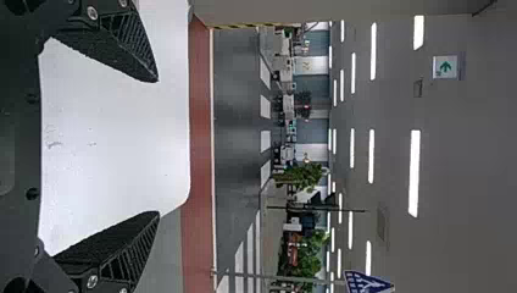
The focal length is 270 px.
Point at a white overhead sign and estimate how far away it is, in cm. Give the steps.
Pixel: (444, 62)
Opposite edges: (433, 67), (457, 67)
Apparent size = 457 − 433 = 24 px
Real size ≈ 23.6 cm
Depth = focal length × real size / apparent size = 270 × 23.6 / 24 = 265.5 cm
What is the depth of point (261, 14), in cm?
253.2
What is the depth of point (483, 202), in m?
2.408
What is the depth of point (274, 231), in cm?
887.0
